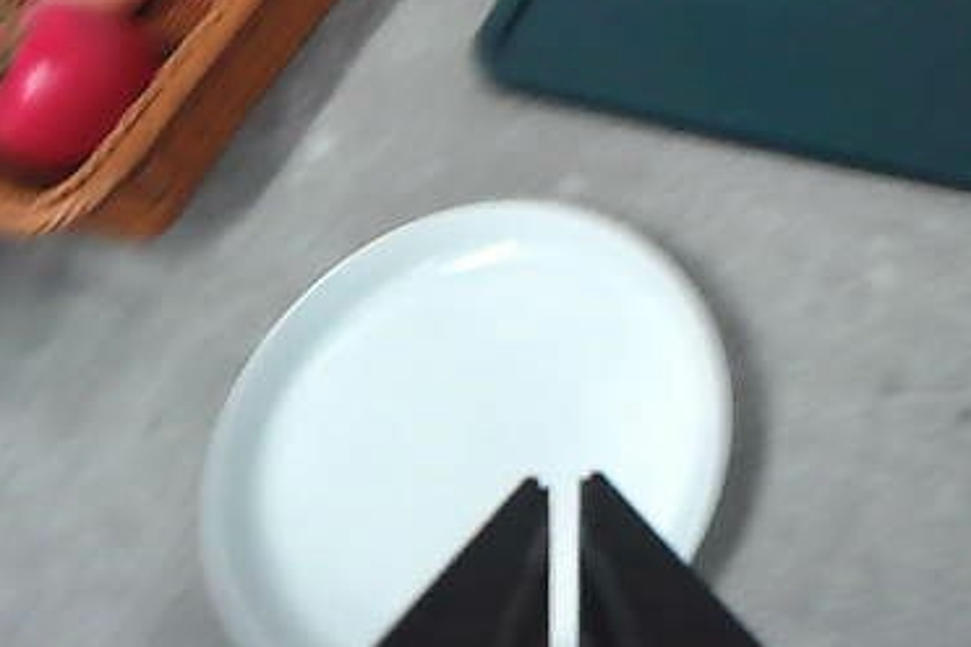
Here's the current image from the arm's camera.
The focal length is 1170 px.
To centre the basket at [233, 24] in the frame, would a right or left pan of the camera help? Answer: left
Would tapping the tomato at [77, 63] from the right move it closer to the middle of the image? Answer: no
